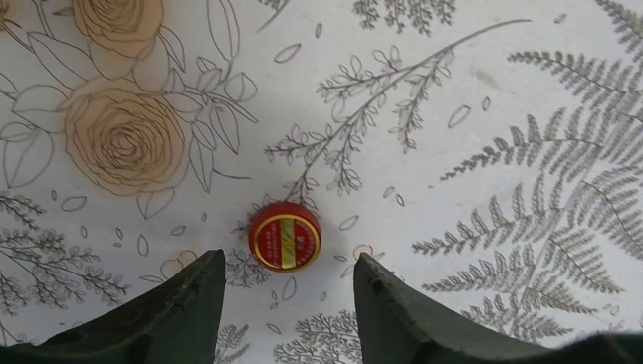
1. Say the depth of the spot at [40, 61]. In m, please.
I'd say 0.125 m.
2. Say the depth of the spot at [200, 143]. In m, please.
I'd say 0.140 m.
3. Say the depth of the spot at [544, 135]. In m, please.
I'd say 0.151 m.
4. Say the depth of the spot at [560, 179]. In m, please.
I'd say 0.158 m.
5. Say the depth of the spot at [301, 236]. In m, please.
I'd say 0.149 m.
